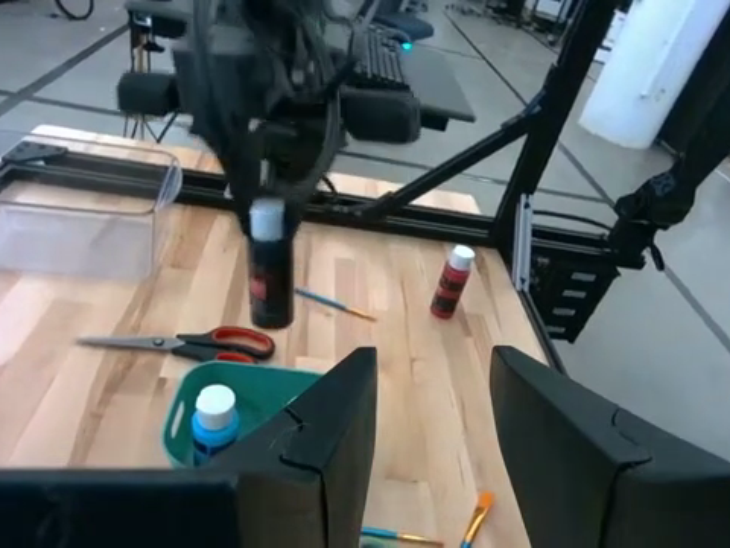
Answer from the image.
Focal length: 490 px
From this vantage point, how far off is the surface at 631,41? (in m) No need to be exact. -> 3.64 m
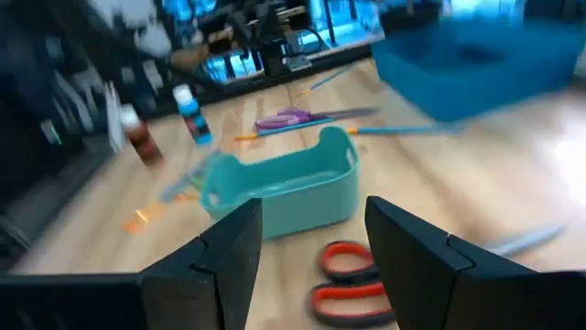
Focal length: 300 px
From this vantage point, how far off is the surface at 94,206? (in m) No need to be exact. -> 0.45 m
